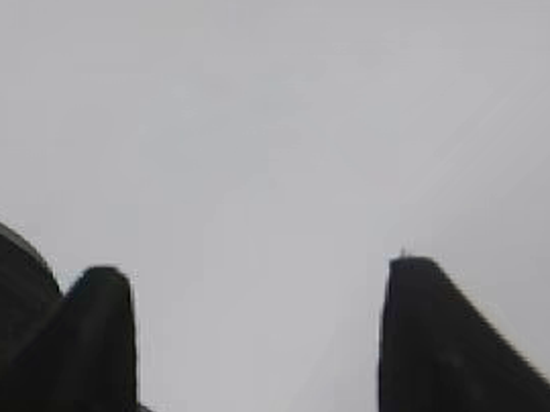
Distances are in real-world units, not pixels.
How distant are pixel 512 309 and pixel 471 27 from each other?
0.338ft

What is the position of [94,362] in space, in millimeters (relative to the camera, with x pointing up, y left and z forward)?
(-14, 17, 94)

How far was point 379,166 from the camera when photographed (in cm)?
33.7

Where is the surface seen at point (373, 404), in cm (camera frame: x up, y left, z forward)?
(-6.0, -3.0, 31.0)

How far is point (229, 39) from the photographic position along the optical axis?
1.167 feet

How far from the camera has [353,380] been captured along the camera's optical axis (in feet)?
1.026

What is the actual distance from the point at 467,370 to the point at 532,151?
0.257 meters

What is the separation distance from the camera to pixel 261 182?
0.336m

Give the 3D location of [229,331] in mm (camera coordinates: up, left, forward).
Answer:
(-39, 14, 319)

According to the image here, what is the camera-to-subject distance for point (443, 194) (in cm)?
33.3

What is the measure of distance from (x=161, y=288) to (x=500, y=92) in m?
0.134

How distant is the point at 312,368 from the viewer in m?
0.314

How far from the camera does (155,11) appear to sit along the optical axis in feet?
1.184

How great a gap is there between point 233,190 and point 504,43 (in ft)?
0.362

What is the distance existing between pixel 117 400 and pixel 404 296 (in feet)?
0.105

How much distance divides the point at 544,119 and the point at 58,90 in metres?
0.170

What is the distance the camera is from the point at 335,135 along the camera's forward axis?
0.342 m

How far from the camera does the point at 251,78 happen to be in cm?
35.0
